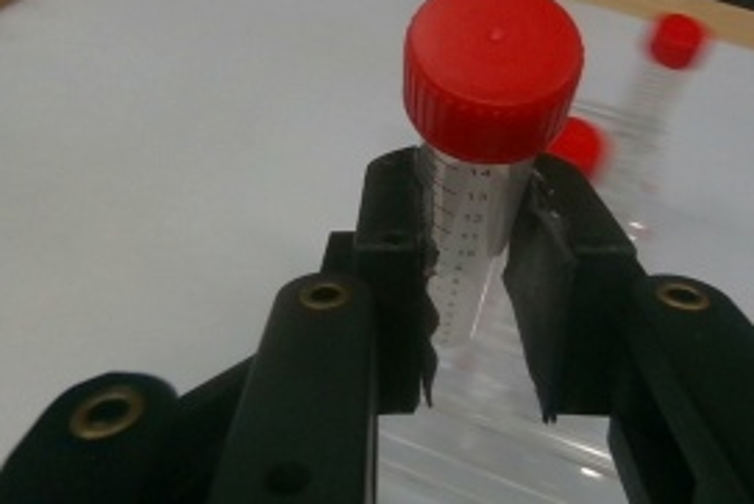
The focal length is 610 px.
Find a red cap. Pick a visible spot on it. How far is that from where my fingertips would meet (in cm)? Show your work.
Where the fingertips would meet: at (455, 216), depth ≈ 11.2 cm
Red cap: at (493, 37), depth ≈ 6.7 cm
Forward = object depth − fingertip depth = 6.7 − 11.2 = -4.5 cm
Right of the fingertips ≈ 0.1 cm
Down from the fingertips ≈ -2.3 cm
Straight-line distance = √(forward² + right² + down²) = √((-4.5)² + 0.1² + (-2.3)²) = 5.1 cm
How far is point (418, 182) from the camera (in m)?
0.089
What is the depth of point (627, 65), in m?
0.411
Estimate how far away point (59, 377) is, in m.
0.244
